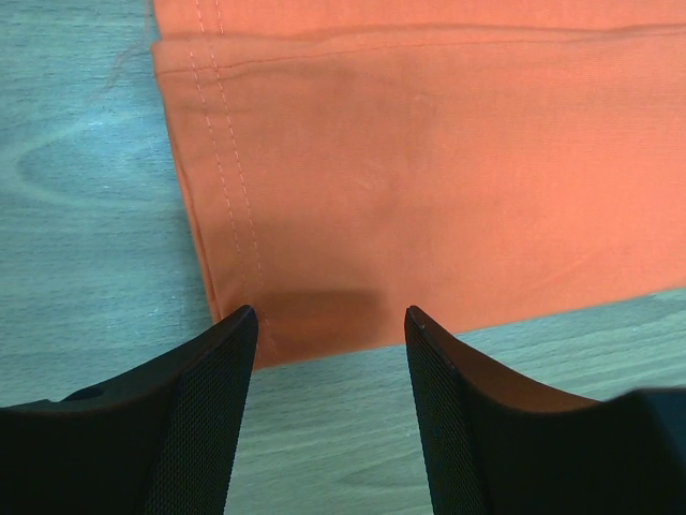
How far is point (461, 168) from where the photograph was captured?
15.6 centimetres

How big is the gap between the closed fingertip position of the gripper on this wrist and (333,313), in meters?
0.01

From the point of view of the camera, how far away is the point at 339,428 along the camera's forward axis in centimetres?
18.4

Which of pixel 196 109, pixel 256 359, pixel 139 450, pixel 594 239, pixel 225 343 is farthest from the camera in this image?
pixel 594 239

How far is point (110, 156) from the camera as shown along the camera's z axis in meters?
0.13

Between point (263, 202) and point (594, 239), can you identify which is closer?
point (263, 202)

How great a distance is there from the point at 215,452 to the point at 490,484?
0.217 ft

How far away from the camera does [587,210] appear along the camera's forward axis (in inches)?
6.86

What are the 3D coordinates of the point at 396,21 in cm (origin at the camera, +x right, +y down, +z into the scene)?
(1.7, -8.0, 13.9)

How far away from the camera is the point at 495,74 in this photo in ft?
0.49

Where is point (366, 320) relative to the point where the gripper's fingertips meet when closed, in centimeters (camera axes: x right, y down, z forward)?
(1.4, 0.6, 1.4)

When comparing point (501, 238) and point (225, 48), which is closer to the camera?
point (225, 48)

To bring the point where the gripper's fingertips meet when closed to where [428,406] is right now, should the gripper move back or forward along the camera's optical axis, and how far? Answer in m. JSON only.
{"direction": "back", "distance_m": 0.043}

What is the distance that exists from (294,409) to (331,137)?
11.1 cm

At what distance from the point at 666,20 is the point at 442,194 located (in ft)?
0.36

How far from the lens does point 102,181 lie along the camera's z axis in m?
0.14

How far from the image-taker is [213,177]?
5.38 inches

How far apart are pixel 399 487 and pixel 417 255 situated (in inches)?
4.68

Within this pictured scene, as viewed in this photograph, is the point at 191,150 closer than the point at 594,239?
Yes

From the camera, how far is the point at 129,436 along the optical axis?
2.43 inches

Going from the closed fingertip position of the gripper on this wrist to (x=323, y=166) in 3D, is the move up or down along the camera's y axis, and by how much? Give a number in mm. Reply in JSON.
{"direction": "up", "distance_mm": 49}

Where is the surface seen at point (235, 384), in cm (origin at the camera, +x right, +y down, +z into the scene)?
(-3.1, 3.4, 11.7)

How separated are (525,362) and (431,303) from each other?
65 millimetres

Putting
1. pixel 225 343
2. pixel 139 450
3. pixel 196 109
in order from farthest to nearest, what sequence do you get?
1. pixel 196 109
2. pixel 225 343
3. pixel 139 450

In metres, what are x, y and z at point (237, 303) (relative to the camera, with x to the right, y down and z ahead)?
(-0.039, 0.014, 0.149)

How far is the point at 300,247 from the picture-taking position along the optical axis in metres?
0.15

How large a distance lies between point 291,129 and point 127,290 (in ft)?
0.26
